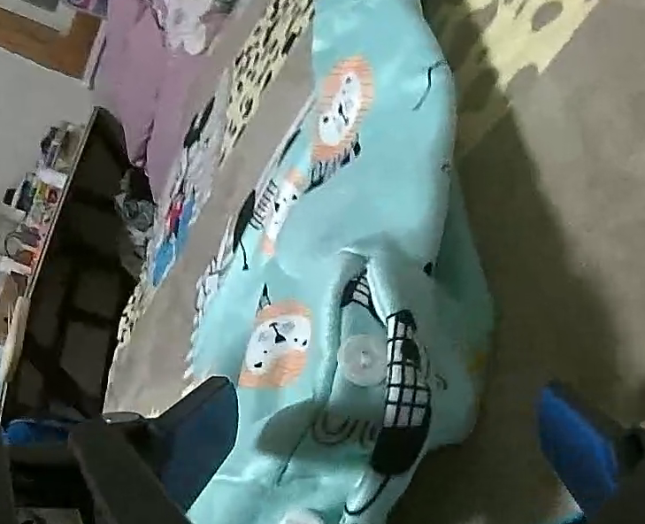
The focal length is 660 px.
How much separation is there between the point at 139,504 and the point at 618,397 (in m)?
0.154

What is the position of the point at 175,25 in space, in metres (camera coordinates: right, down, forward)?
(-0.348, -0.541, 1.435)

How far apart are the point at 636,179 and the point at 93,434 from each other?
0.602 ft

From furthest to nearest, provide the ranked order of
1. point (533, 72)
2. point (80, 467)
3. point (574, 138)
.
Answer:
1. point (533, 72)
2. point (574, 138)
3. point (80, 467)

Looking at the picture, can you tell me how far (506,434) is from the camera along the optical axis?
0.721ft

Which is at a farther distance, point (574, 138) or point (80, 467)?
point (574, 138)

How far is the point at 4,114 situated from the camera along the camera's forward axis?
2.012 meters

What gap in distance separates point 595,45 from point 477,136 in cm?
7.7

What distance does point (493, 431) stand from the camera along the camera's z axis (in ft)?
0.742

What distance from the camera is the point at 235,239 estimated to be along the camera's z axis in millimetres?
638

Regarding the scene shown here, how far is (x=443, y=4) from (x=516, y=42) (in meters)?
0.102

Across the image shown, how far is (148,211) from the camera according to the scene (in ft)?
6.184

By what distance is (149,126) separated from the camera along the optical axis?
168.9 centimetres

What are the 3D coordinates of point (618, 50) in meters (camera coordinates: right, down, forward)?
(0.112, -0.081, 0.226)

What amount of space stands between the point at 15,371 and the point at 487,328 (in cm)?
148.5

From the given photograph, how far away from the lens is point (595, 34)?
0.791 feet

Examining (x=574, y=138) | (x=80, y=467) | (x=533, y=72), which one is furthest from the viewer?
(x=533, y=72)

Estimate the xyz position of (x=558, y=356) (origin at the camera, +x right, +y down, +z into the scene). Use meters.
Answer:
(0.078, 0.032, 0.209)

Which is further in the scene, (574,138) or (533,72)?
(533,72)

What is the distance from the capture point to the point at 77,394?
158.8 cm

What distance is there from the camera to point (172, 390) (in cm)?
66.4

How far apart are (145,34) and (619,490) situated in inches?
65.17
